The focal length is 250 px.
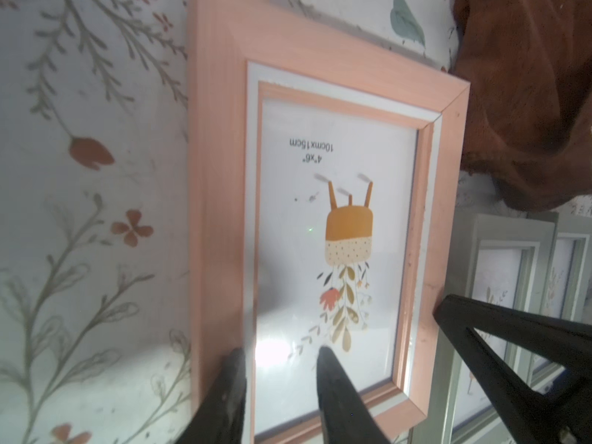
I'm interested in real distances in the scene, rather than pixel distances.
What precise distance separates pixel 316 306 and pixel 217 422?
0.07 metres

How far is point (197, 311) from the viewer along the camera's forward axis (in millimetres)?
93

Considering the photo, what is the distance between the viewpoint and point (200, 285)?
0.09 m

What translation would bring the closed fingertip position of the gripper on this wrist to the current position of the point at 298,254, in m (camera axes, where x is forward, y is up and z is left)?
(0.020, 0.036, -0.004)

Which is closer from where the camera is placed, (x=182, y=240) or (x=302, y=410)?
(x=182, y=240)

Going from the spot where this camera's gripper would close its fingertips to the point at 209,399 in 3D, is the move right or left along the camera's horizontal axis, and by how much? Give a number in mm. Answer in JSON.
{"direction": "left", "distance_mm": 21}

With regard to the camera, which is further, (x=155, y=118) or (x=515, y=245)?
(x=515, y=245)

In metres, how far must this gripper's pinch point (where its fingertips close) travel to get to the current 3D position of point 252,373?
0.02

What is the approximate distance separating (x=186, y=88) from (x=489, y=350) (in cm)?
18.7

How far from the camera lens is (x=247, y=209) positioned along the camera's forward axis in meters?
0.10

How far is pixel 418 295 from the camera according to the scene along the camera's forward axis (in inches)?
5.96

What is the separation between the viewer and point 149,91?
8.5cm

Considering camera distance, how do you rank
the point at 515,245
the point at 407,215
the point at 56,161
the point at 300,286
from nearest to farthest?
the point at 56,161, the point at 300,286, the point at 407,215, the point at 515,245

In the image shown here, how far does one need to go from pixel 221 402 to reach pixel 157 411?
0.175 feet

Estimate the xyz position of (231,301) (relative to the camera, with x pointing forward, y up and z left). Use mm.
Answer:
(97, -29, 26)

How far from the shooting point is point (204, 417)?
0.06 meters

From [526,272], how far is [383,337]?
0.511 feet

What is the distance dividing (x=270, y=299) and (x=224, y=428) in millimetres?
52

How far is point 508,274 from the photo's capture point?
207 millimetres

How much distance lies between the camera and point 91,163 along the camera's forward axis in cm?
8.0

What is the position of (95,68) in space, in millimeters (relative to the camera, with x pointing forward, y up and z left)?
(78, 47, 65)

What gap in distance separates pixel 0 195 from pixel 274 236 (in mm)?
89

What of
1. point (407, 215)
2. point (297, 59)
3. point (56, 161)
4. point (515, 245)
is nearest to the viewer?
point (56, 161)

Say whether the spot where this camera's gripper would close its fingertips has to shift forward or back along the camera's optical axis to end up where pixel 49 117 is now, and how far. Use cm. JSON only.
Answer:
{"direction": "back", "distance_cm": 2.2}

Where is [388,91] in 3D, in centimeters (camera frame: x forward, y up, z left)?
(12.1, 5.9, -4.4)

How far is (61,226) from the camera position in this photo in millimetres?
79

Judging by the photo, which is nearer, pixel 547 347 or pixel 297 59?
pixel 297 59
